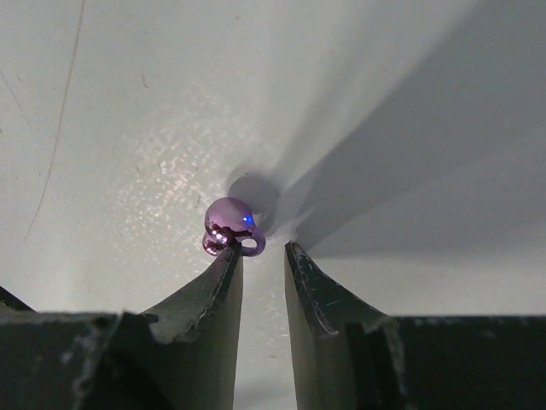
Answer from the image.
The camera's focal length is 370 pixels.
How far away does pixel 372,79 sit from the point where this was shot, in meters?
0.101 meters
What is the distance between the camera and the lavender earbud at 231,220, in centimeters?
13.9 centimeters
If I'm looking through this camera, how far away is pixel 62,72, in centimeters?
13.7 centimeters
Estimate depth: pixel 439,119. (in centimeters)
10.1 centimeters
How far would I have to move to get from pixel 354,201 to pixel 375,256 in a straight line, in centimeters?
2.6 centimeters
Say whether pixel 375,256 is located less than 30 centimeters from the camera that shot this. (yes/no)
Yes
